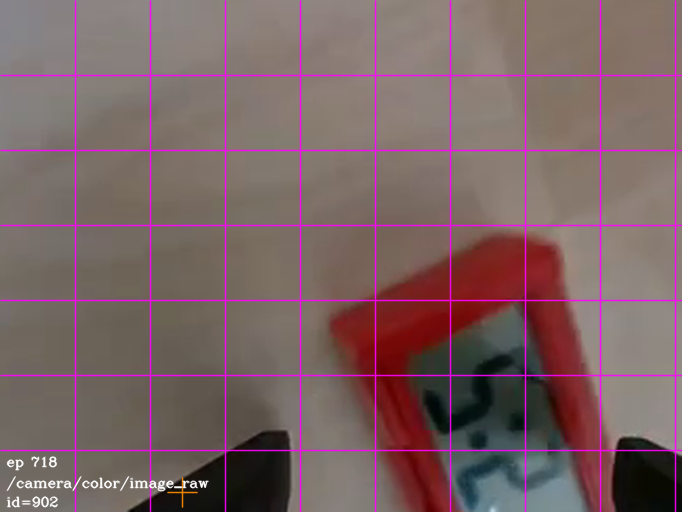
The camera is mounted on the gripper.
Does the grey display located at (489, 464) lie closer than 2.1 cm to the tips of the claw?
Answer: Yes
